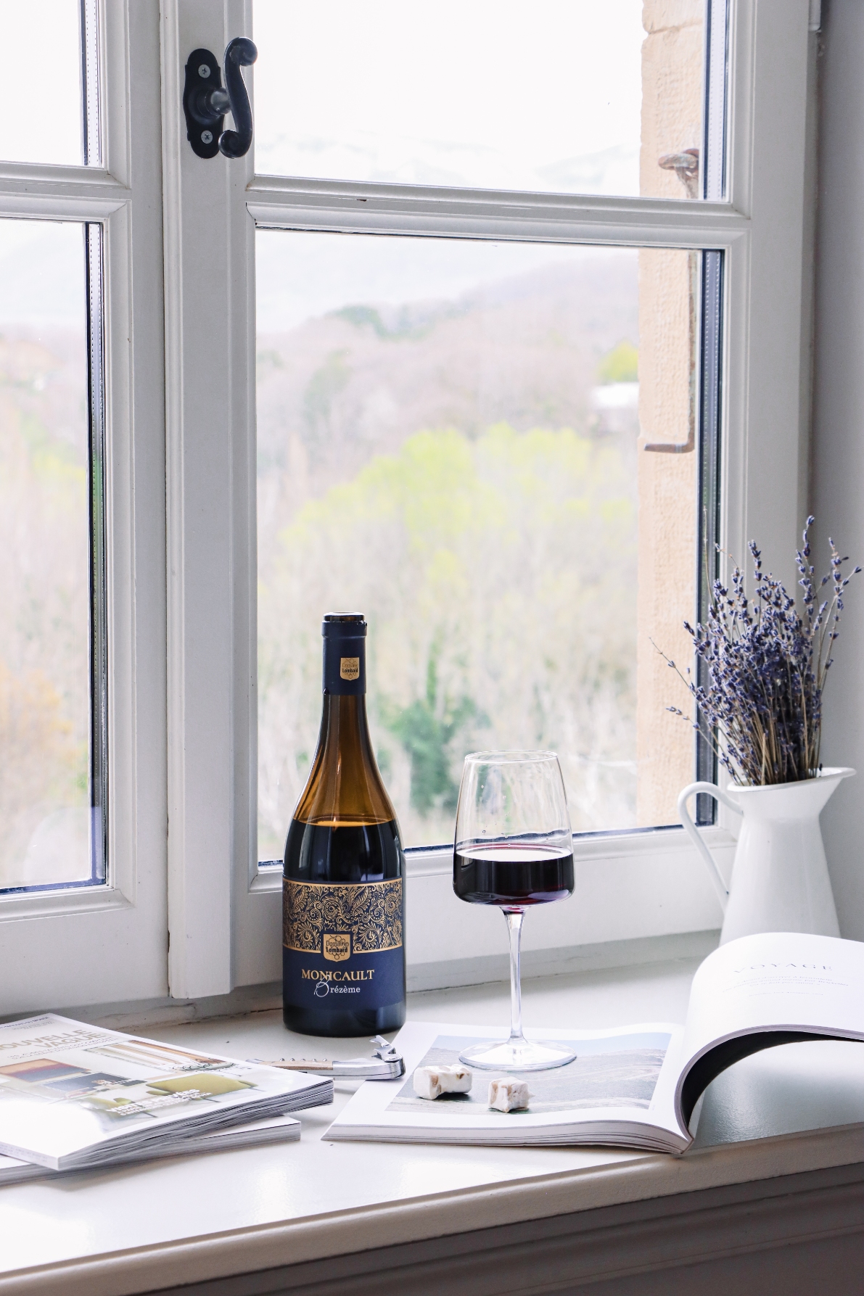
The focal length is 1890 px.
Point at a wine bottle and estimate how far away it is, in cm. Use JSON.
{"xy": [345, 866], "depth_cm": 135.3}
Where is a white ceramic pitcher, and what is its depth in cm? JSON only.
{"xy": [773, 857], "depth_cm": 141.9}
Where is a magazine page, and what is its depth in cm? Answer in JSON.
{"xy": [557, 1101], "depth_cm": 119.8}
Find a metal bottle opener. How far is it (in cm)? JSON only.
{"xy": [349, 1067], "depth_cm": 125.8}
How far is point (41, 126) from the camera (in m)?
1.369
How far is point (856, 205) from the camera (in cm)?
156.6
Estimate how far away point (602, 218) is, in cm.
152.6
